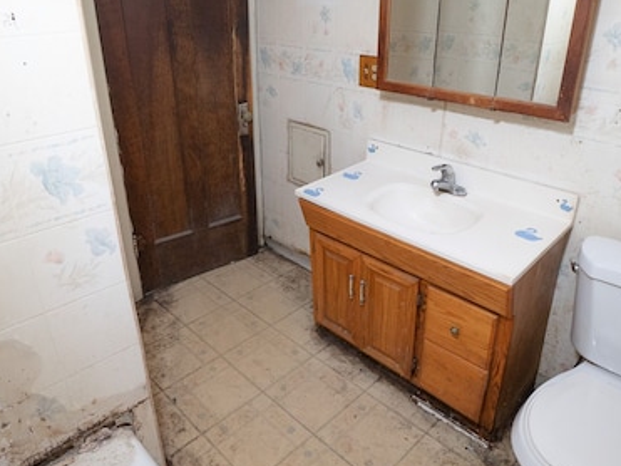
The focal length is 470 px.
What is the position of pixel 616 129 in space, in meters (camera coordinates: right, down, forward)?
(0.95, -0.32, 1.43)

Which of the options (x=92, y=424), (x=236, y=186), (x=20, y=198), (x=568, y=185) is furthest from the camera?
(x=236, y=186)

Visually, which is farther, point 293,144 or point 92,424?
point 293,144

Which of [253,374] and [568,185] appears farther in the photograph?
[253,374]

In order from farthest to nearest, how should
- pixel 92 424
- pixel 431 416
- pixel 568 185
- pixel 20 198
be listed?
pixel 431 416
pixel 568 185
pixel 92 424
pixel 20 198

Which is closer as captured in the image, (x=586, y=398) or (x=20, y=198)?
(x=20, y=198)

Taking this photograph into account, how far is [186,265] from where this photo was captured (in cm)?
268

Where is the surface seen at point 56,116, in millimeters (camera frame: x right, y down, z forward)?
(-536, -247, 962)

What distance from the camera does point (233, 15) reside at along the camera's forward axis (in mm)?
2311

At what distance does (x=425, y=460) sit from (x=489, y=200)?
3.20ft

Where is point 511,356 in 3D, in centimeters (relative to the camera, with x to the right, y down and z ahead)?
(66, 40, 156)

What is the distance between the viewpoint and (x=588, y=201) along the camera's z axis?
5.14ft

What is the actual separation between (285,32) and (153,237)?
1269mm

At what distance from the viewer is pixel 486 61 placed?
1627 millimetres

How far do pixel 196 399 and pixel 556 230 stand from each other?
5.01ft

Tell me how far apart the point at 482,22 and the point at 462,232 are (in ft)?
2.45

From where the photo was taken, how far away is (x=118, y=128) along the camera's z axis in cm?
215

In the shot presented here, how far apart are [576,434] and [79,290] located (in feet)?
4.46

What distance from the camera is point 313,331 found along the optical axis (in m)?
2.32

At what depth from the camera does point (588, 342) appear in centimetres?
151

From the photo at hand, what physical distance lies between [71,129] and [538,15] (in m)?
1.43

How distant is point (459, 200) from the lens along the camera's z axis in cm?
182

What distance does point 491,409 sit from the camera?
5.43ft
